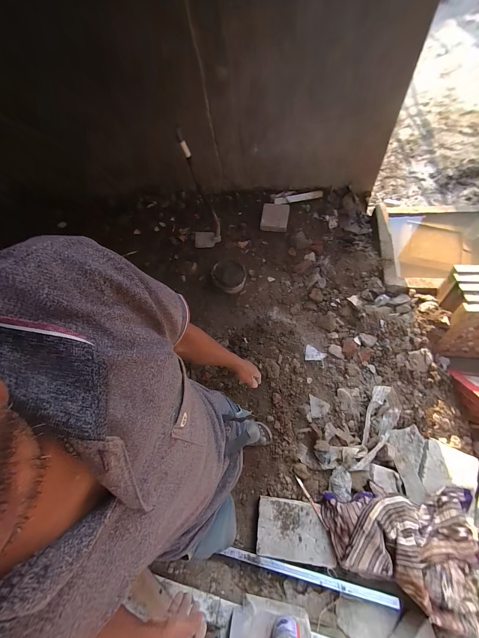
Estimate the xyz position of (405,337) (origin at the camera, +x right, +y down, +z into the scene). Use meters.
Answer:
(0.908, 0.101, 1.294)

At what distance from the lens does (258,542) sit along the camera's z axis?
0.980m

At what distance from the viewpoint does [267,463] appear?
115.4 cm

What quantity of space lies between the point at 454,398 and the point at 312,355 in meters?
0.723

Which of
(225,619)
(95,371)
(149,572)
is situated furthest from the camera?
(149,572)

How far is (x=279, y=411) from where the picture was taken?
1.230 metres

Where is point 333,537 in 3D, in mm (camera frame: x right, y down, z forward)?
(374, 872, 941)

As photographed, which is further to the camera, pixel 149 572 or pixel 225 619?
pixel 149 572

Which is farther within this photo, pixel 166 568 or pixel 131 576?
pixel 166 568

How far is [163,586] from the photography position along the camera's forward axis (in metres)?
0.931

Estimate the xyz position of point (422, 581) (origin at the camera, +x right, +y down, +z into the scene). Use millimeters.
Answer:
(626, 899, 806)

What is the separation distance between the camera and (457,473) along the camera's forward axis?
106.3cm

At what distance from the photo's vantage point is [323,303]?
57.96 inches

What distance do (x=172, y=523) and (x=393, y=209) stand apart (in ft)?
7.025

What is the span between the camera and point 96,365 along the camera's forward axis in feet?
0.567

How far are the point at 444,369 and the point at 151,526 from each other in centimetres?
156.9

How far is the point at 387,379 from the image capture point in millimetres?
1289

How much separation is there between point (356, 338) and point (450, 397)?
0.528 m

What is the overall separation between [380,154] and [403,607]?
222.2 cm

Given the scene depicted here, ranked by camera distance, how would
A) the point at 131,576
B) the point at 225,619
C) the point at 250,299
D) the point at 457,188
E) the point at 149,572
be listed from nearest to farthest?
the point at 131,576, the point at 225,619, the point at 149,572, the point at 250,299, the point at 457,188

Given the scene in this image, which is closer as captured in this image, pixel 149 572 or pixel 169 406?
pixel 169 406

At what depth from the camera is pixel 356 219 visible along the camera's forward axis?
172.1cm

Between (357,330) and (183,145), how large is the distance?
1.392 m
